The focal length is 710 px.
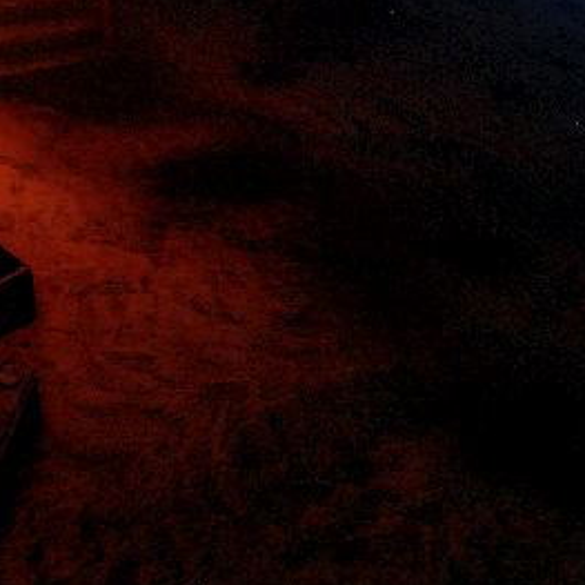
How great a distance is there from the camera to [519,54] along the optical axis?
467 inches

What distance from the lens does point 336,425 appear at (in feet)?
13.6

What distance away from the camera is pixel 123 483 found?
12.2 ft

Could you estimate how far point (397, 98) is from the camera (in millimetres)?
8952

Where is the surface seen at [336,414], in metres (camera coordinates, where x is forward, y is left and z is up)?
(4.23, -0.28, -0.74)

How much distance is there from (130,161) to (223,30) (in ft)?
12.8

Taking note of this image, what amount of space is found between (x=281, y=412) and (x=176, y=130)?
12.2ft

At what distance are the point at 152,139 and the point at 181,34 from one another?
292cm

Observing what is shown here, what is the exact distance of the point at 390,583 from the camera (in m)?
3.12

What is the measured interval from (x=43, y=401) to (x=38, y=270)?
124 centimetres

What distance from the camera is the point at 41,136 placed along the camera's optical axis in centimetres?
661

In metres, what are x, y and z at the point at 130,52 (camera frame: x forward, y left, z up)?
(8.51, 1.56, 2.45)

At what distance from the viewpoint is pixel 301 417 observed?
420cm

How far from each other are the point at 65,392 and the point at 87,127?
131 inches

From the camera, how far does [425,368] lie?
4.71m

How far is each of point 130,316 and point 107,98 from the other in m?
3.37

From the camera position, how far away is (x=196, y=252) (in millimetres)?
5513

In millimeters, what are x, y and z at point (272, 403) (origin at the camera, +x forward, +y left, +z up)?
(4255, 87, -670)
